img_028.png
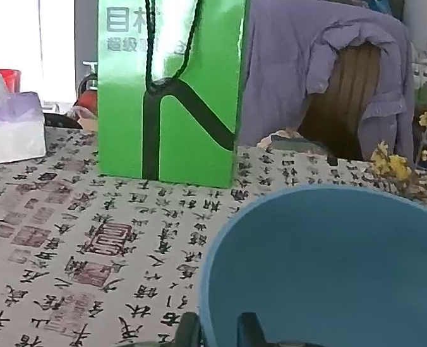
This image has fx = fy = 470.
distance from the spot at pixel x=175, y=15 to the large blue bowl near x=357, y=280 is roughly 407 millimeters
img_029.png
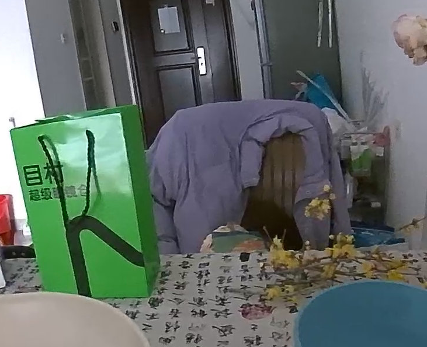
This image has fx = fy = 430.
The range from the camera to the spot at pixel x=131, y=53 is 5128 millimeters.
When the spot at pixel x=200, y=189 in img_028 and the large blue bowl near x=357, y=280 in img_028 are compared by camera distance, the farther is the spot at pixel x=200, y=189 in img_028.
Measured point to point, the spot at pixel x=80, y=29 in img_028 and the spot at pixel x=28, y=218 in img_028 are 2737 millimeters apart.
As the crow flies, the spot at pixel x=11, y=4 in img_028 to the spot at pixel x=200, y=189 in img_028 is 2822 millimeters.
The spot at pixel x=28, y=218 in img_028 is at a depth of 530 millimeters.
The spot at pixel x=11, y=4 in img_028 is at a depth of 2820 millimeters.
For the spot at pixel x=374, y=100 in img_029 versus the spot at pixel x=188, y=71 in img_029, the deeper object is the spot at pixel x=188, y=71 in img_029.
